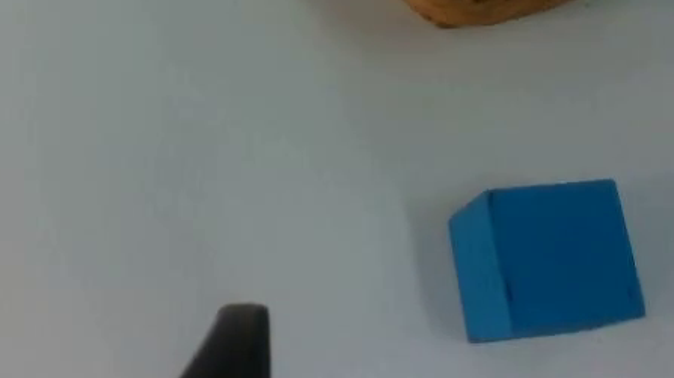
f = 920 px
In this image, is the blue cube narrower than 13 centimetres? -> Yes
